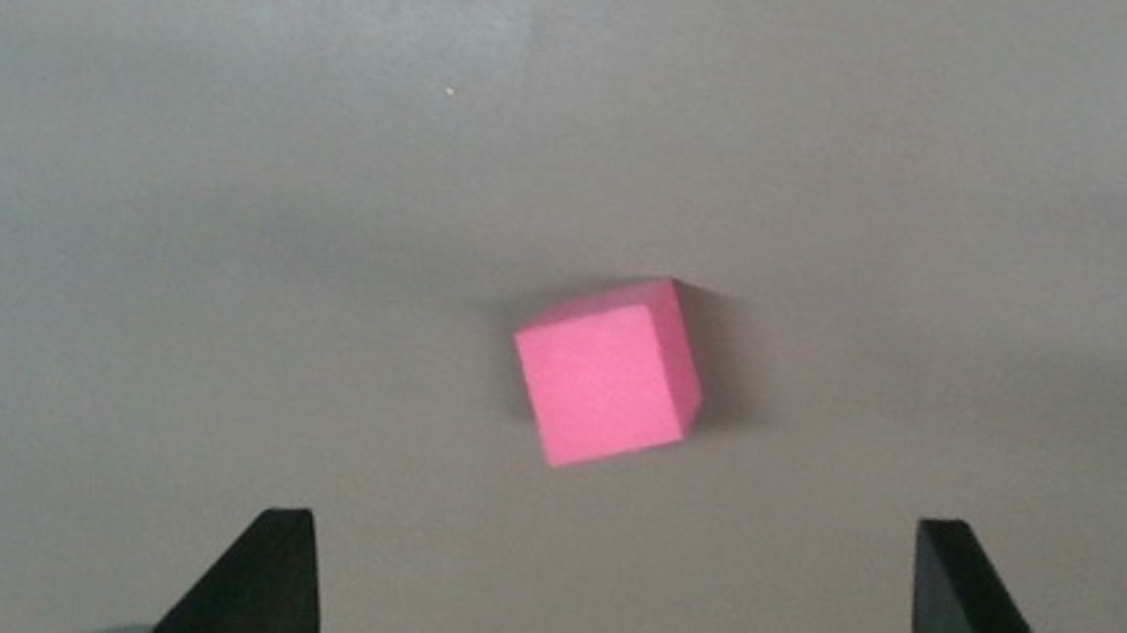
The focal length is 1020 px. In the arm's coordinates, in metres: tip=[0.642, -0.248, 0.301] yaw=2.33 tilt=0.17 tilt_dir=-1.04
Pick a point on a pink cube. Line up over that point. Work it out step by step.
Pink cube: at (605, 361)
Going straight down, the gripper lands at: (770, 290)
Error right in the image: about -0.064 m
Error up in the image: about -0.021 m
Image right, in the arm's axes = (cos(yaw), sin(yaw)) = (cos(2.33), sin(2.33)) = (-0.688, 0.725)
Image up, in the arm's axes = (-sin(yaw), cos(yaw)) = (-0.725, -0.688)
Move = error right * image right + error up * image up = -0.064 * (-0.688, 0.725) + (-0.021) * (-0.725, -0.688) = (0.059, -0.032) m
New position = tip + move = (0.642, -0.248) + (0.059, -0.032) = (0.701, -0.280) m
Distance to move = sqrt(0.059^2 + (-0.032)^2) = 0.067 m
Lined up already (within 0.02 m)? 0.067 >= 0.02, so no
